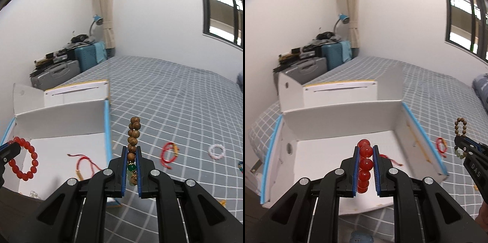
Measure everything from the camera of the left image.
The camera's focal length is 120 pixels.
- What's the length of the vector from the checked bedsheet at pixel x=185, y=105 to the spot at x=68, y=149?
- From the checked bedsheet at pixel x=185, y=105 to the spot at x=68, y=149 it is 53.3cm.
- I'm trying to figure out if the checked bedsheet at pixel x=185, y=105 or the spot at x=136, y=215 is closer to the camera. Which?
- Between the checked bedsheet at pixel x=185, y=105 and the spot at x=136, y=215, the lens is nearest to the spot at x=136, y=215.
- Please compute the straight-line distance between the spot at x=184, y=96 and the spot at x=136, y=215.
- The vector from the spot at x=184, y=96 to the spot at x=136, y=215 has a length of 60.3cm.
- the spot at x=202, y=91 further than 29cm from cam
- Yes
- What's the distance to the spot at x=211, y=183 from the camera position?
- The depth at the spot at x=211, y=183 is 19.5cm.
